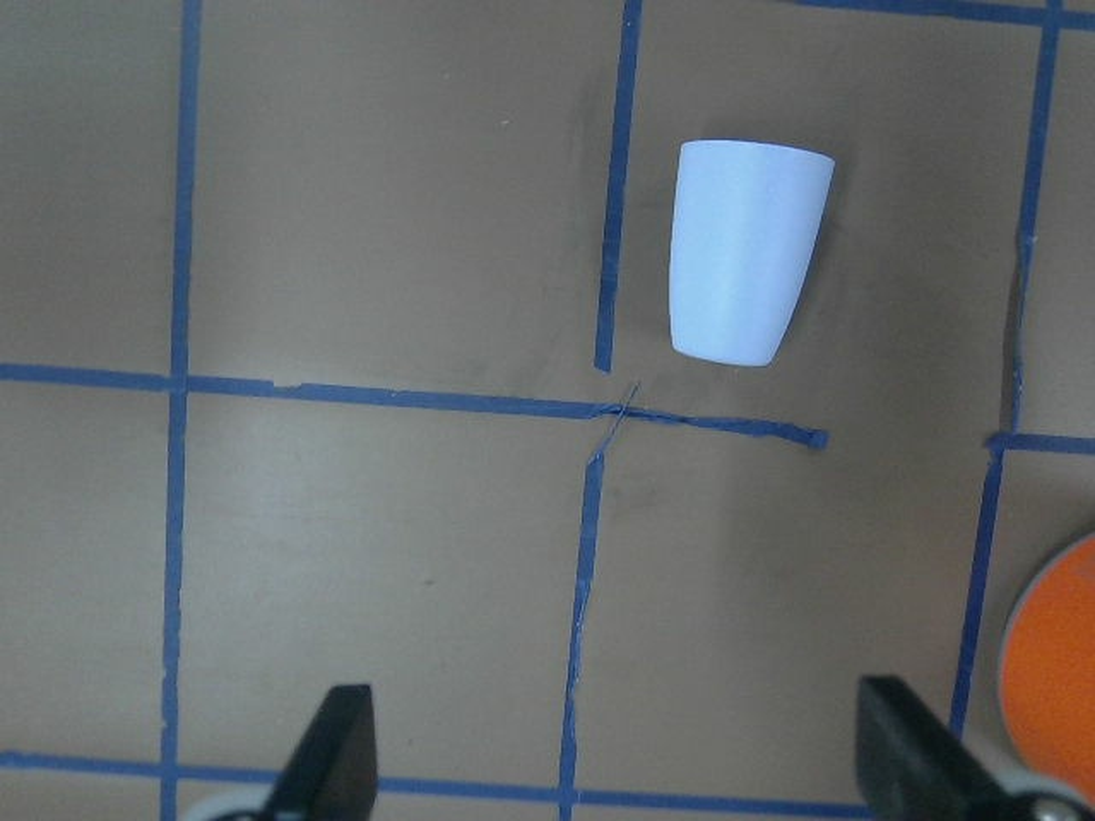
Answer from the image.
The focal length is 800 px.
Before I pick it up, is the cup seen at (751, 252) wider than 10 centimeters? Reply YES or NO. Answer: NO
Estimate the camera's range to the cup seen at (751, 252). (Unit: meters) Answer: The cup seen at (751, 252) lies at roughly 0.397 meters from the camera.
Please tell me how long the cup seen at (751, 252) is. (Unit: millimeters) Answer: Measured along its longest side, the cup seen at (751, 252) is about 110 millimeters.
